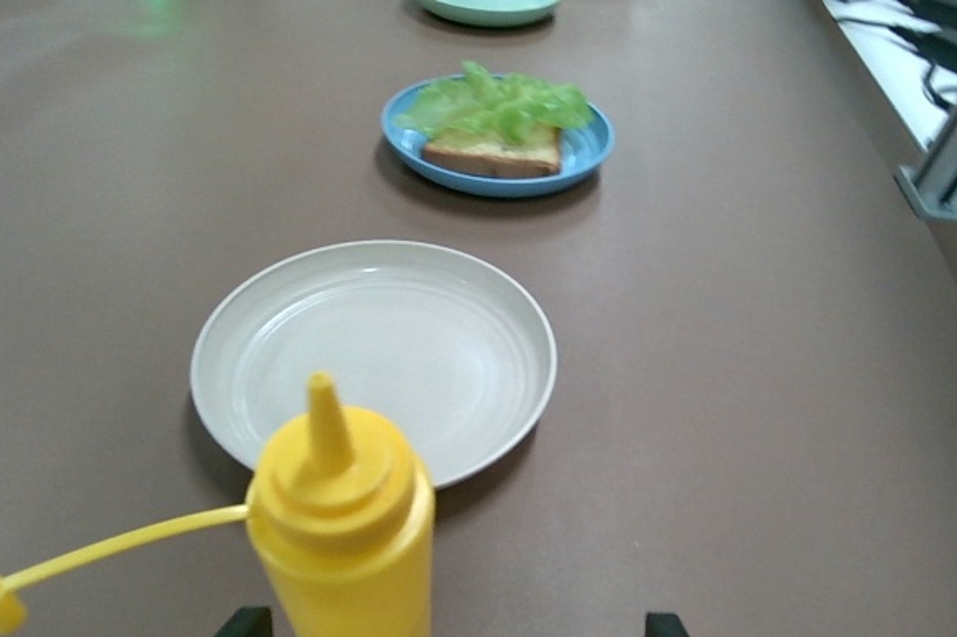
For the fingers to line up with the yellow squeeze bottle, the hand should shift 2.7 cm to the left.
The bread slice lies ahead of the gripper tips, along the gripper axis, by 37.4 cm.
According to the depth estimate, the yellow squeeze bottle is 14.5 cm from the camera.
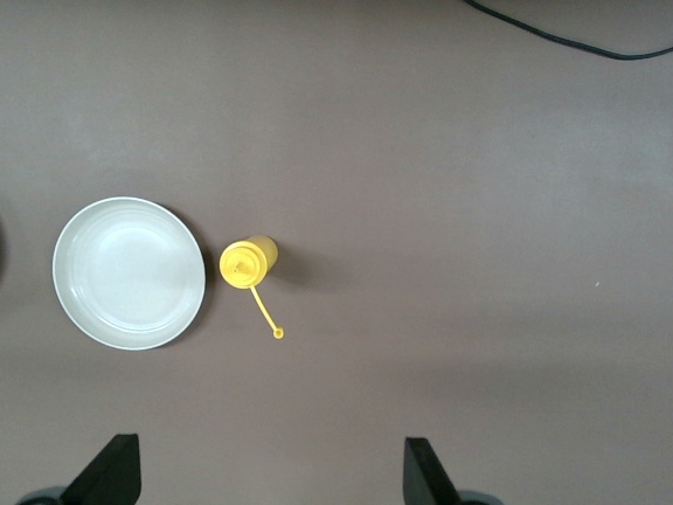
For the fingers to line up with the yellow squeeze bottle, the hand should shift 4.3 cm to the left.
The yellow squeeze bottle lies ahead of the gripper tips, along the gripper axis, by 28.2 cm.
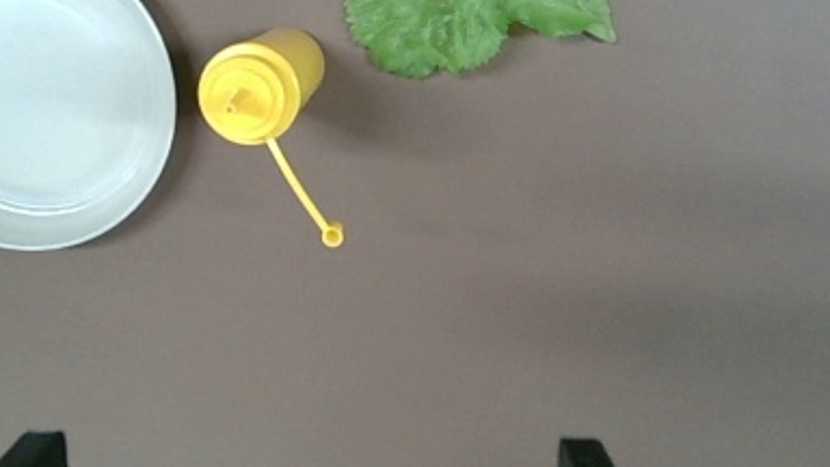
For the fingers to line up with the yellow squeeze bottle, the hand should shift 4.0 cm to the left.
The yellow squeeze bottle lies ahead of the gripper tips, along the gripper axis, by 22.1 cm.
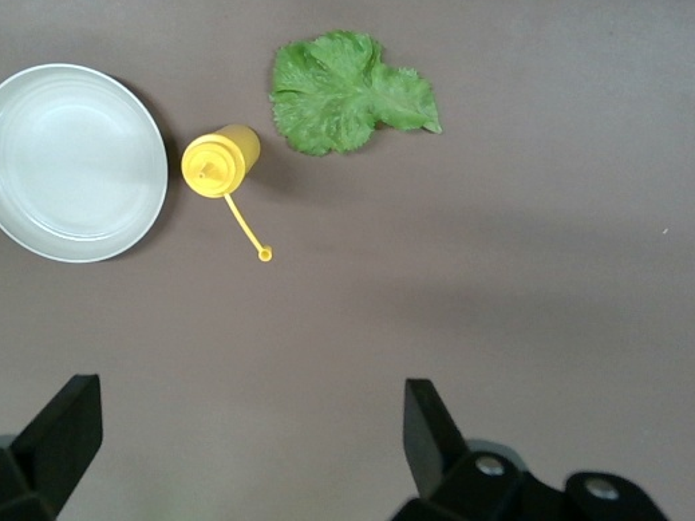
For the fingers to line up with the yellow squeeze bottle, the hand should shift 4.0 cm to the left.
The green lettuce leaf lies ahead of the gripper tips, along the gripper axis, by 34.8 cm.
